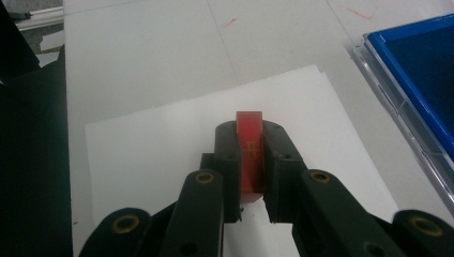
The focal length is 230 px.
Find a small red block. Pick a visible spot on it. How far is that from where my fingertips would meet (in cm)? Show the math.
Where the fingertips would meet: pixel (245, 141), depth ≈ 11.2 cm
Small red block: pixel (248, 147), depth ≈ 9.5 cm
Ahead = object depth - fingertip depth = 9.5 - 11.2 = -1.7 cm
Right of the fingertips ≈ 0.0 cm
Down from the fingertips ≈ 0.1 cm
Straight-line distance = sqrt(ahead^2 + right^2 + down^2) = sqrt((-1.7)^2 + 0.0^2 + 0.1^2) = 1.7 cm
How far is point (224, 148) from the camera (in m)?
0.09
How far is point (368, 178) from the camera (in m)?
0.13
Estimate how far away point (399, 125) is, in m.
0.14
